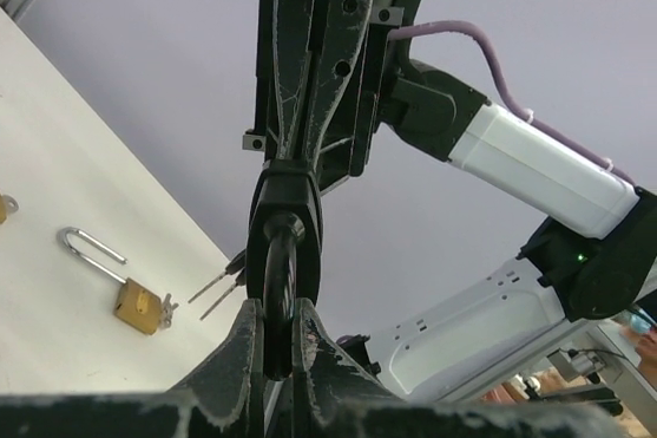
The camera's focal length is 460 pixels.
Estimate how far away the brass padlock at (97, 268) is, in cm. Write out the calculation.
Physical size ≈ 14.9 cm
Edges: (57, 235), (168, 326)
Apparent size = √((168 - 57)² + (326 - 235)²) = 144 px
Distance = focal length × physical size / apparent size = 460 × 14.9 / 144 = 47.6 cm
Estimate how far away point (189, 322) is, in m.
0.555
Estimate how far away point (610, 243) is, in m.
0.404
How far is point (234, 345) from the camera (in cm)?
10.2
